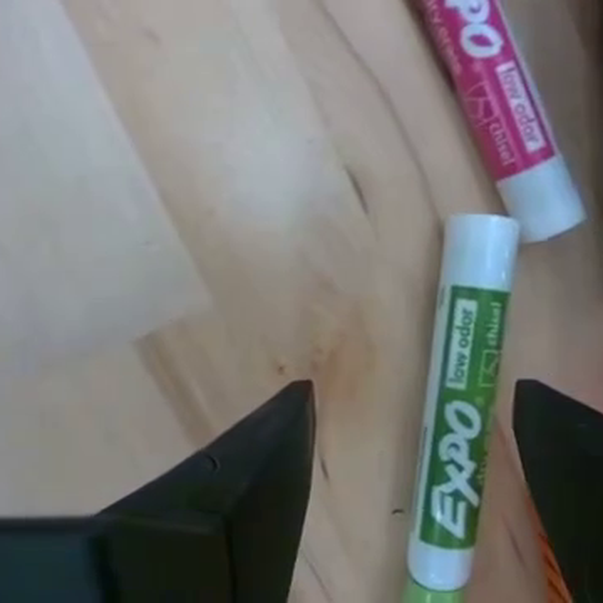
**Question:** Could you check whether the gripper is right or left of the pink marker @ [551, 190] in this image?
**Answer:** left

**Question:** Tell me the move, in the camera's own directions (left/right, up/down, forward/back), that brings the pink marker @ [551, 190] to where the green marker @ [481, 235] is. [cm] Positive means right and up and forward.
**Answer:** -1.8, -1.2, -0.3

